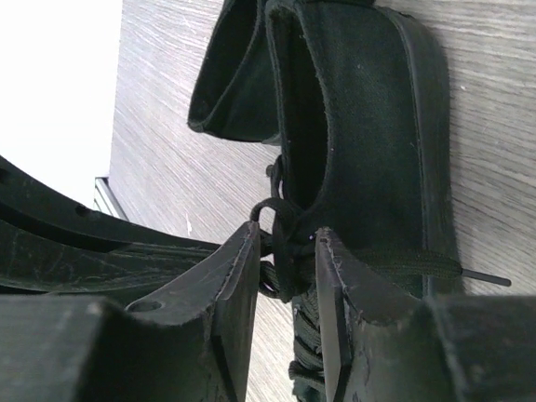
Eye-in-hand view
Operator: from the fingertips, is the shoe at pixel (233, 98) under 0.2 meters away
(yes/no)
Robot: yes
